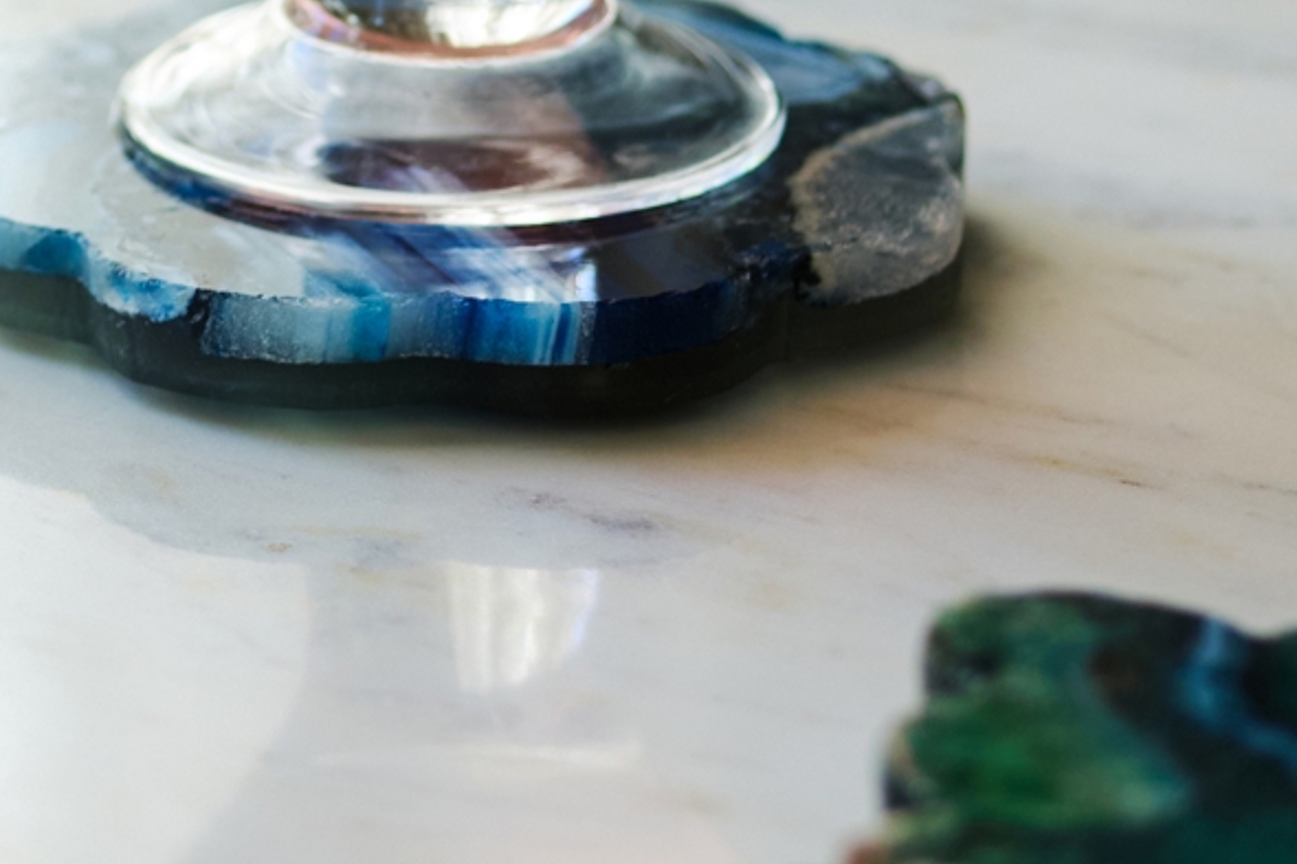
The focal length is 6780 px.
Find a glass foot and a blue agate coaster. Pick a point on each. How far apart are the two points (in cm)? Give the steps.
Glass foot: at (451, 115), depth ≈ 64.8 cm
Blue agate coaster: at (447, 284), depth ≈ 61.3 cm
Gap in the image plane ≈ 1.2 cm
Depth gap = 64.8 − 61.3 = 3.5 cm
Distance = √(gap in the image plane² + depth gap²) = √(1.2² + 3.5²) = 3.7 cm
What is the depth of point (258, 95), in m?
0.658
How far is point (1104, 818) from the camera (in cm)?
52.2
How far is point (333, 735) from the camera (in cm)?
56.1
